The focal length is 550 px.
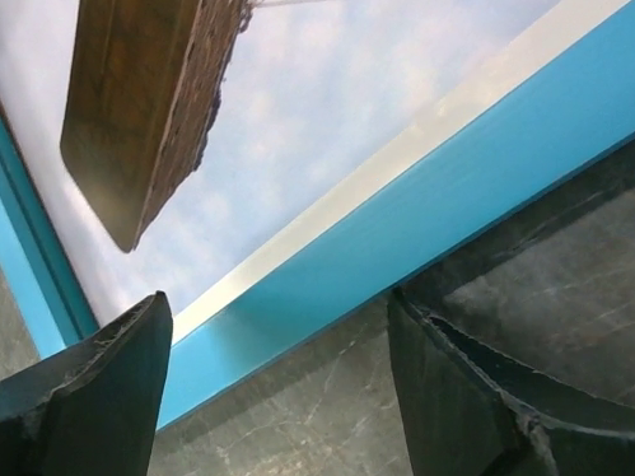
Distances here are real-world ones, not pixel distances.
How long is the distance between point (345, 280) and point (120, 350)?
2.46 inches

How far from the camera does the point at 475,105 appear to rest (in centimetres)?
13.1

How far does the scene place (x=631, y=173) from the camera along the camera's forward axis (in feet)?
0.400

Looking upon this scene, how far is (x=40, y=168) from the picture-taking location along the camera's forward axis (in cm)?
22.6

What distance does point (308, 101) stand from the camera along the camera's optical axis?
0.157 metres

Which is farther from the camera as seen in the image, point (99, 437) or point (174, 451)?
point (174, 451)

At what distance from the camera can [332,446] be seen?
17.2cm

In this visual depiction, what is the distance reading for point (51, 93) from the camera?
22.2cm

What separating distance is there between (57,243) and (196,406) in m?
0.099

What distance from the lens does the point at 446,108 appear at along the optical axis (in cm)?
13.6

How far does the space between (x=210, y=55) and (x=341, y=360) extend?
0.104 metres

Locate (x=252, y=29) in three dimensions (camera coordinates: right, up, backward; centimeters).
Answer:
(-2.0, 6.3, -16.5)

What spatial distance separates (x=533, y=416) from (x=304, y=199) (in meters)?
0.103

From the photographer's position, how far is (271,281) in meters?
0.154

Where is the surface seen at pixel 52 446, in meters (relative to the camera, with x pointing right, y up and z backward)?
(-0.036, -0.028, -0.072)

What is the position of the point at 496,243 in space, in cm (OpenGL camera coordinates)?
(4.4, -0.1, -13.8)

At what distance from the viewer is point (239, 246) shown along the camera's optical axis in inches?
6.94

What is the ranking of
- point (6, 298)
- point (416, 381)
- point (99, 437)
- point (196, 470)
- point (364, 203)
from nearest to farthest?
1. point (99, 437)
2. point (416, 381)
3. point (364, 203)
4. point (196, 470)
5. point (6, 298)

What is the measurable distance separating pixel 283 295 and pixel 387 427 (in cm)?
5.0

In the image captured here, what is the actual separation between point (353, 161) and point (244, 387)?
89 millimetres

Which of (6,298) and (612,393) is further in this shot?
(6,298)

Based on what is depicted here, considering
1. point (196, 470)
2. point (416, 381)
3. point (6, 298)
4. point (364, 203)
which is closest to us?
point (416, 381)

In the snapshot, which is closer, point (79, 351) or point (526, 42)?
point (79, 351)
